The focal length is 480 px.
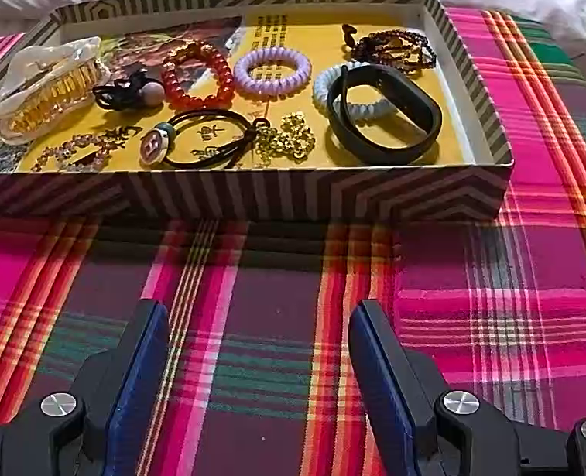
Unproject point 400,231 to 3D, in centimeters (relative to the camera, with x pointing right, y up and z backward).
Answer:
(4.9, 0.3, -21.5)

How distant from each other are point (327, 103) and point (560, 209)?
0.442 ft

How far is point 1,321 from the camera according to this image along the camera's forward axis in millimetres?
188

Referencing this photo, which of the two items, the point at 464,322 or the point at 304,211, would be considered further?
the point at 304,211

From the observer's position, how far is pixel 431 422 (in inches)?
3.03

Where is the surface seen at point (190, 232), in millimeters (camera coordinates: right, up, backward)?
(-48, 2, -221)

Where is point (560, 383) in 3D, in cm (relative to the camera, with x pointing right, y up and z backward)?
(10.5, -5.9, -16.0)

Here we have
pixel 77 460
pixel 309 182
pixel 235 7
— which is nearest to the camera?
pixel 77 460

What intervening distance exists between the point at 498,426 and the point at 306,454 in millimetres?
93

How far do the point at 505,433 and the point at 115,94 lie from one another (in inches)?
10.68

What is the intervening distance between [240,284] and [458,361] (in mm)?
95

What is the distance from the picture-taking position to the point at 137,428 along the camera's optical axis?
8.3 centimetres

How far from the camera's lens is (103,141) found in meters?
0.263

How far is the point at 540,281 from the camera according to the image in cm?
19.1

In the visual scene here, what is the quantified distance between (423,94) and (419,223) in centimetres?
7.4

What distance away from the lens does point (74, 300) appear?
19.6 cm

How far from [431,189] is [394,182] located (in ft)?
0.057

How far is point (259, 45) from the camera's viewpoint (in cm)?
33.0

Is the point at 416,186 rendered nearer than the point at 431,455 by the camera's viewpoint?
No

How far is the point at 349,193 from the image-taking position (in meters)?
0.202

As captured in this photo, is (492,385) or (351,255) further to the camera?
(351,255)

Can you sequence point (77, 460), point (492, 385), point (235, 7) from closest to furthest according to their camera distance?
point (77, 460) → point (492, 385) → point (235, 7)

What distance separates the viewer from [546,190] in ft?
0.743
